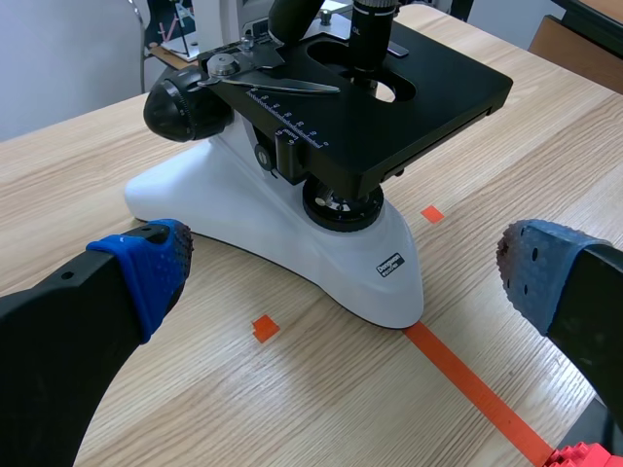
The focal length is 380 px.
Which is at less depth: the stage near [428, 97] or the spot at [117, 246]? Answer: The spot at [117, 246]
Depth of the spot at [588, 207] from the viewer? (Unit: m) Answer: 0.435 m
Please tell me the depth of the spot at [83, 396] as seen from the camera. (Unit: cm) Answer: 7.6 cm
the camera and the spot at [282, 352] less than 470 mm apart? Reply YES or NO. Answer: YES
